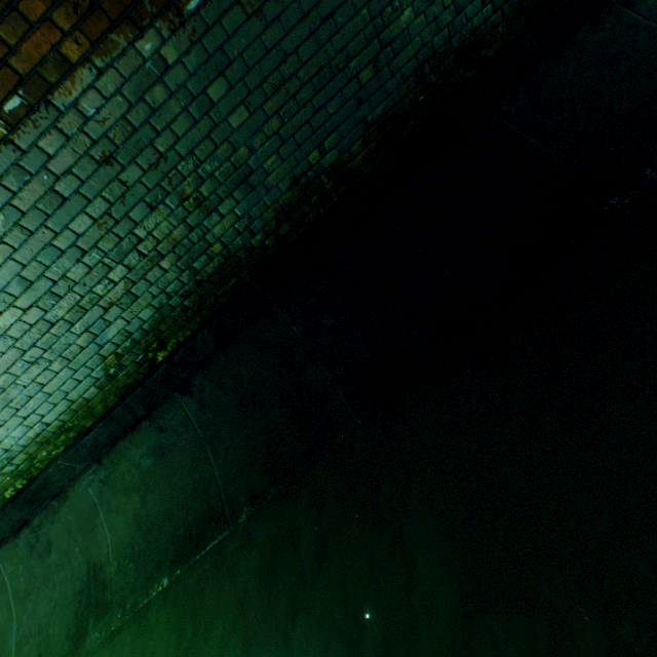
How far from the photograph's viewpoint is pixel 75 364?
2.73 m

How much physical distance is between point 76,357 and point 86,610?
2.13 m

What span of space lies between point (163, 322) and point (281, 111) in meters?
1.92

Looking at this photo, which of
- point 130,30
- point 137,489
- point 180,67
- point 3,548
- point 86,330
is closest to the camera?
point 130,30

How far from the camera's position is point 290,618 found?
2055mm

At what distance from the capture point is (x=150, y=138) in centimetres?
208

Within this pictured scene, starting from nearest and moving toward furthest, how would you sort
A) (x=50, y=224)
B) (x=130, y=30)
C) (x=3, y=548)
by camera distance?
(x=130, y=30) → (x=50, y=224) → (x=3, y=548)

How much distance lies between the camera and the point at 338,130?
8.36 ft

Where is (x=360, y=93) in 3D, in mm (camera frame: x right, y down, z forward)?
(243, -1760, 2465)

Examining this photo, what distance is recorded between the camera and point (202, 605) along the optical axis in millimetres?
2398

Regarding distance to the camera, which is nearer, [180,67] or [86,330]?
[180,67]

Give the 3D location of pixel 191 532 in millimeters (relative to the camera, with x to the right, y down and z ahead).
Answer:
(-1089, 1620, 2611)

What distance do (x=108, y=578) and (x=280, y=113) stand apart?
399 centimetres

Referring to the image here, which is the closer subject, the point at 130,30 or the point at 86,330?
the point at 130,30

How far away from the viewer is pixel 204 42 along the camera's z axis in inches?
76.0

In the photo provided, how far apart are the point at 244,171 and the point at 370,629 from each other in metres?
3.02

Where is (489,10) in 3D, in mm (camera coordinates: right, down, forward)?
(1231, -2435, 2518)

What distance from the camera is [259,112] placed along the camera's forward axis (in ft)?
7.39

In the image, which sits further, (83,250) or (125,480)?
(125,480)

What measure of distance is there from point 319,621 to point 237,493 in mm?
1008

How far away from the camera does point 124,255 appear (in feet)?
7.90

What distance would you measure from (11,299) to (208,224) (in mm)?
1421

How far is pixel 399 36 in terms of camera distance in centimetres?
236
